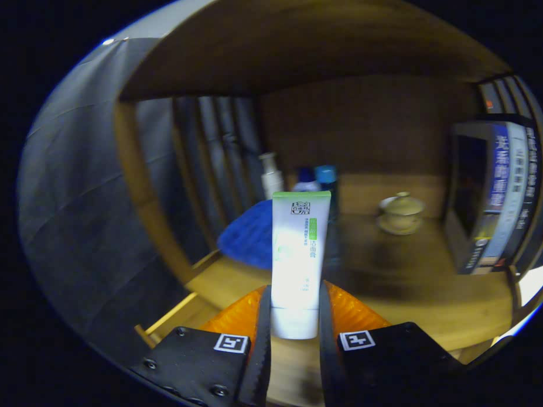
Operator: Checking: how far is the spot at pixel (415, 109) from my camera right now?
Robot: Around 25.8 cm.
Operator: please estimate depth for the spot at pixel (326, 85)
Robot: Around 33.2 cm.
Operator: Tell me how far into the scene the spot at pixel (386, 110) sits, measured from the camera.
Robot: Around 29.5 cm.
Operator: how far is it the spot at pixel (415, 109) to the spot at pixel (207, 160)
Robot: Around 42.9 cm.
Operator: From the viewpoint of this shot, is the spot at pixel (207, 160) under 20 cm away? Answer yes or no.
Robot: No.
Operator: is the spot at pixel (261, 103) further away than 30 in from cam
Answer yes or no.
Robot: No.
